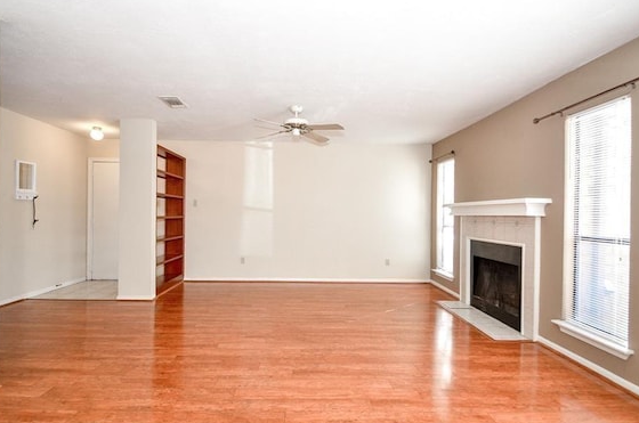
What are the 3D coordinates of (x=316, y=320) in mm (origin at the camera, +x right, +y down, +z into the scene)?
(-36, 1281, 4358)

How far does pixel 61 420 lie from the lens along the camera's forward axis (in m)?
2.24

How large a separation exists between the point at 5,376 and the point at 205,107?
3208mm

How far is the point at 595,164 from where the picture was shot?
10.1 ft

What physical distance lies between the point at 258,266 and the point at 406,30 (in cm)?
502

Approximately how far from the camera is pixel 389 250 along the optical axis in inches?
270

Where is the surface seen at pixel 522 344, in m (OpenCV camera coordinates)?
(1.96, 1.30, 3.65)

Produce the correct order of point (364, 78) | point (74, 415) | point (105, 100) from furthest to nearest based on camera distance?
1. point (105, 100)
2. point (364, 78)
3. point (74, 415)

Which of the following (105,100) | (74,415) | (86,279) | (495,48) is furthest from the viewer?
(86,279)

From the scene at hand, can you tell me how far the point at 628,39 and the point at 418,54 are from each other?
145cm

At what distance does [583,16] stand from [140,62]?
3277 millimetres

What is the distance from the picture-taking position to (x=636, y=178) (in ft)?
8.62

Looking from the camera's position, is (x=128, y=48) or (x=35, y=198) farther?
(x=35, y=198)

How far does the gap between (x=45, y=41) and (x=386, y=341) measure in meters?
3.87

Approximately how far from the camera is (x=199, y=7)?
89.7 inches

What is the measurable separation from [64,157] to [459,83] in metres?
5.91

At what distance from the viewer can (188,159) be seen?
21.7ft

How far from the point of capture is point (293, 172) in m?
6.70

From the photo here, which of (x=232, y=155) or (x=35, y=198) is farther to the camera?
(x=232, y=155)

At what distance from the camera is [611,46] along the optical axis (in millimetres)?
2781

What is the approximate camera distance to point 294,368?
9.87 ft

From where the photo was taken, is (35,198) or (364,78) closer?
(364,78)

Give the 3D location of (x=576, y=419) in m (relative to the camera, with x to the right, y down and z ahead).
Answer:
(1.60, 1.29, 2.35)
